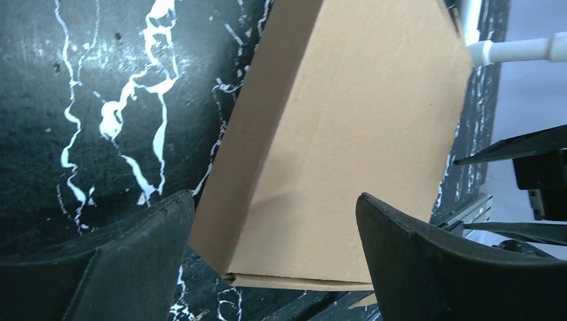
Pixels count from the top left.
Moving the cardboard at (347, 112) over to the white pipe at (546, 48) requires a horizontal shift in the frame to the right.
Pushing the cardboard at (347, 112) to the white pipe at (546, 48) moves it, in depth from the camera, farther
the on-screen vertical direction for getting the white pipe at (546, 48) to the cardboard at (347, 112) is down
